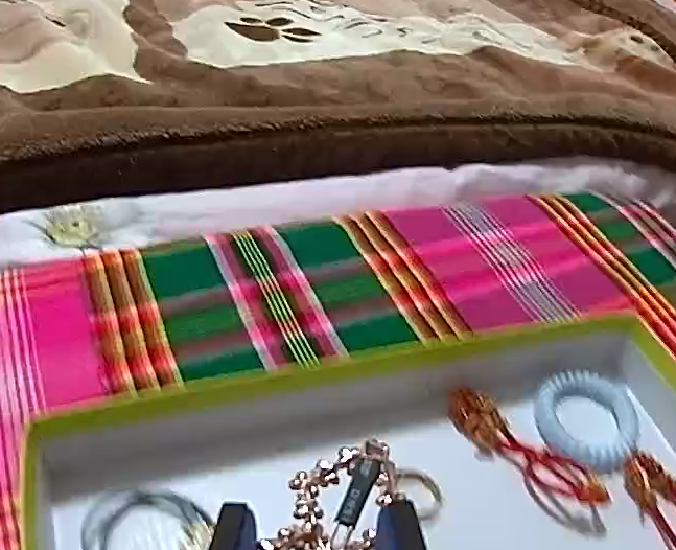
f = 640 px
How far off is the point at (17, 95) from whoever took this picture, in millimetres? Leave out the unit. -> 560
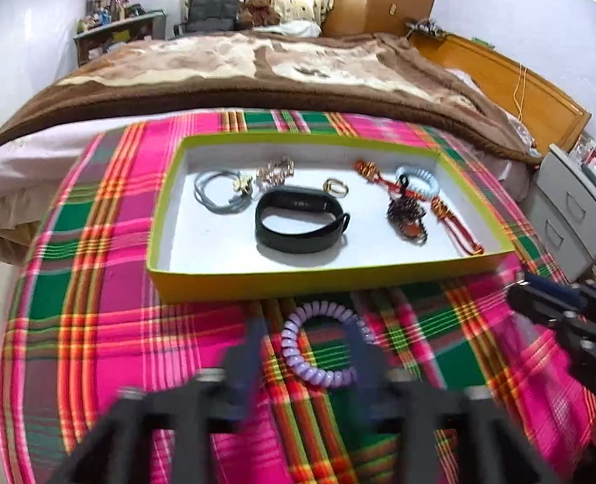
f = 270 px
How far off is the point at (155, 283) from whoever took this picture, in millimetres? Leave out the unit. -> 128
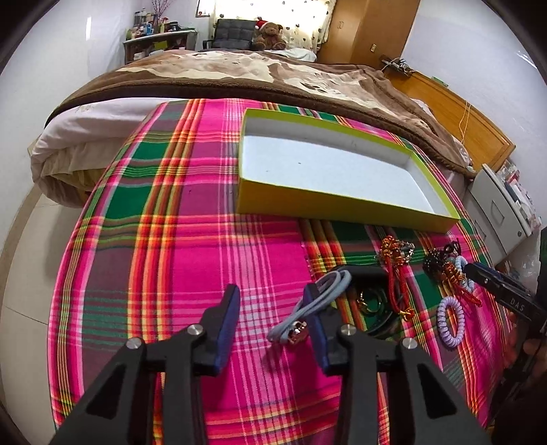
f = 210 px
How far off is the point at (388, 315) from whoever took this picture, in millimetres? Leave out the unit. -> 121
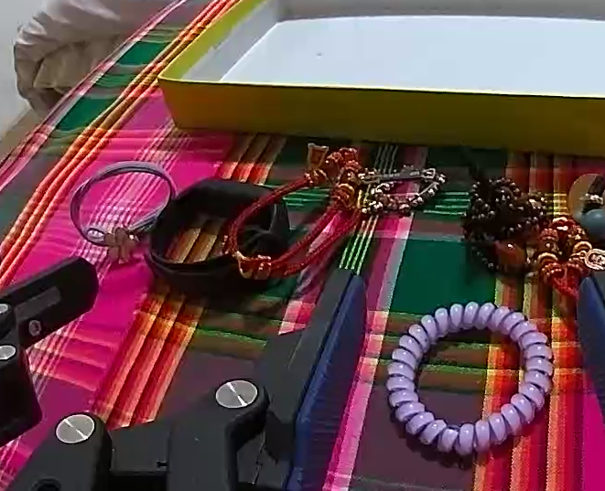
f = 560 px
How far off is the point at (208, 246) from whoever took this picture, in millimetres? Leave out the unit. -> 250
